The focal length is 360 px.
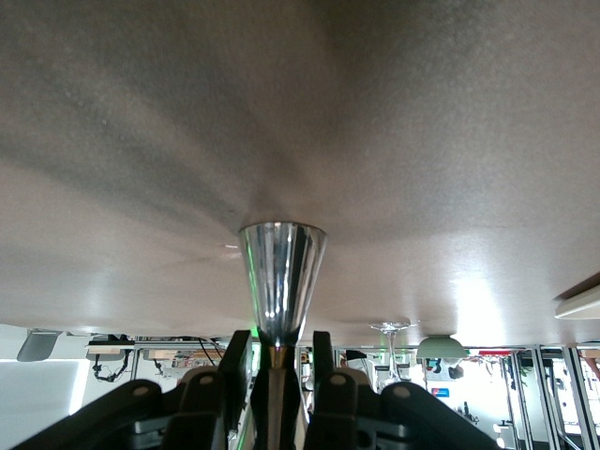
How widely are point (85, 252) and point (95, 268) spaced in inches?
1.61

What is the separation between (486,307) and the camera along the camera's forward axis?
15.79 inches

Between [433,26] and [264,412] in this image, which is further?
[264,412]

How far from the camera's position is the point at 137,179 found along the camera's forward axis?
0.374 ft

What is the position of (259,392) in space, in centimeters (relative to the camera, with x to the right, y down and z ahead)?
(-1.7, 6.2, 13.8)

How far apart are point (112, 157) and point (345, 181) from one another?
6.8cm

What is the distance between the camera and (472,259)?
0.667 feet

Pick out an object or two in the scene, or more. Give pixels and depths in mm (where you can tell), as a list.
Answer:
- glass (391, 327)
- shiny steel cone-shaped cup (281, 277): 144 mm

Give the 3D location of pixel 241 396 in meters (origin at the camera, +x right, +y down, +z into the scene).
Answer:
(-0.024, 0.064, 0.139)

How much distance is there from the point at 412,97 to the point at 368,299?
0.29 m

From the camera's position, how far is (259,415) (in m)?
0.14

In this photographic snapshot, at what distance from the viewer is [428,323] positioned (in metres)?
0.60

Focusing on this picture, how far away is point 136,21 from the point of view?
60 mm

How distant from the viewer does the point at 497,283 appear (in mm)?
272

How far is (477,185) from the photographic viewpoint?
117mm

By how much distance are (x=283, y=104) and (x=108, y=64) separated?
3.5cm

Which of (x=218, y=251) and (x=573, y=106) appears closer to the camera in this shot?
(x=573, y=106)
